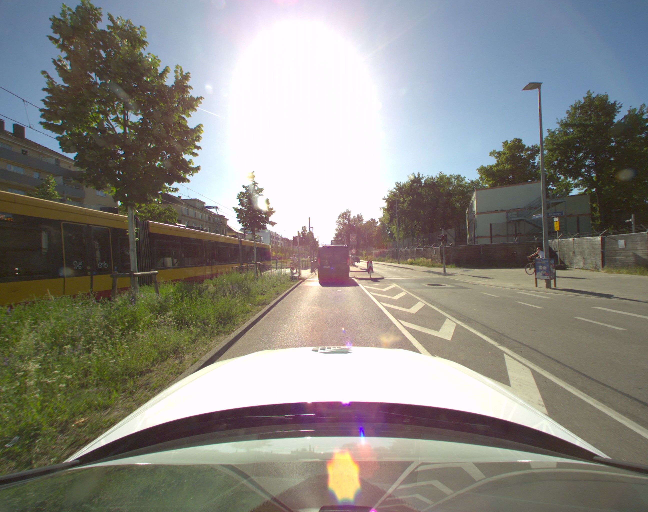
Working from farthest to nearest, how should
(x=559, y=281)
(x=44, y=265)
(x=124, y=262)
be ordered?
(x=559, y=281), (x=124, y=262), (x=44, y=265)

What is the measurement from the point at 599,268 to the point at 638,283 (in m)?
6.17

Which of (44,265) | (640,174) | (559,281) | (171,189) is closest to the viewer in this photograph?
(171,189)

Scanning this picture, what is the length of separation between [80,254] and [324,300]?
777 cm

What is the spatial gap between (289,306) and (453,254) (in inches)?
841

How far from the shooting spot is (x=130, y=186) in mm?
5009

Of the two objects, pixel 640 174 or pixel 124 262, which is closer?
pixel 124 262

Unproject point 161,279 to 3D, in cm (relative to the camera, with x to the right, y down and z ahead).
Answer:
(-739, 108, 1075)

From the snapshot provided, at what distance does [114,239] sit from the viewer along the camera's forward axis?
8484mm

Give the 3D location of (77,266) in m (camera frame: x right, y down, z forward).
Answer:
(-7.44, 0.34, 7.20)

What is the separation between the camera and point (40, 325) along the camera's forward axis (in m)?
4.17

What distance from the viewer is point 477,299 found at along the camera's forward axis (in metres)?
8.11

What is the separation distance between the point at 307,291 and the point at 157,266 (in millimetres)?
6726

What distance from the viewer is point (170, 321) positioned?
4559mm

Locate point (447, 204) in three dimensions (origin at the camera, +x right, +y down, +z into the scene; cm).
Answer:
(2023, -830, 4111)

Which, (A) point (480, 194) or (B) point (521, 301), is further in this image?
(A) point (480, 194)

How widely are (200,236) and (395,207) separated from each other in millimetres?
38289

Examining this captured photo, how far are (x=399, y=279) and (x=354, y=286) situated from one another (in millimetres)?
4664

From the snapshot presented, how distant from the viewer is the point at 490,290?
10.1 metres

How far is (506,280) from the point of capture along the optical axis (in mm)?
12916

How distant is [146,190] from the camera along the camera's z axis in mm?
5092

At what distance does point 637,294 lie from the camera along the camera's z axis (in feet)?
26.9

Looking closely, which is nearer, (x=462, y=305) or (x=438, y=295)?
(x=462, y=305)
